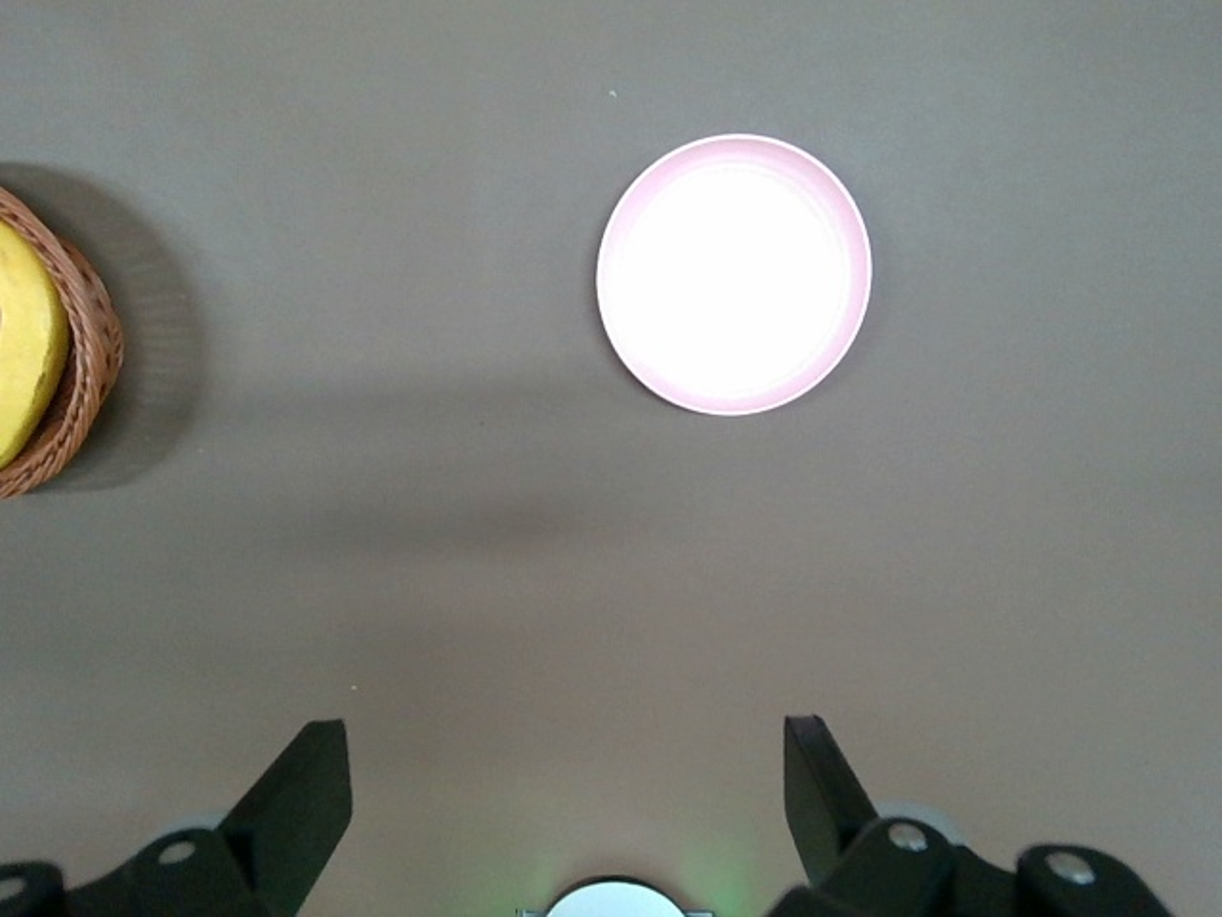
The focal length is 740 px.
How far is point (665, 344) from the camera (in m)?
0.56
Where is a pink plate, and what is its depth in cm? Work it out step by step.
Position in the image: (736, 247)
Edge pixels: (734, 136), (734, 413)
Size in pixels = 413 - 136 = 277 px
True size: about 19.7 cm
Depth = focal length * true size / size in pixels = 740 * 19.7 / 277 = 52.6 cm
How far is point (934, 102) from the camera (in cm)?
51.9
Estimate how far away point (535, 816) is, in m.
0.67
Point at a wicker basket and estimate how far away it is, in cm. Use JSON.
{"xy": [96, 333], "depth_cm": 50.8}
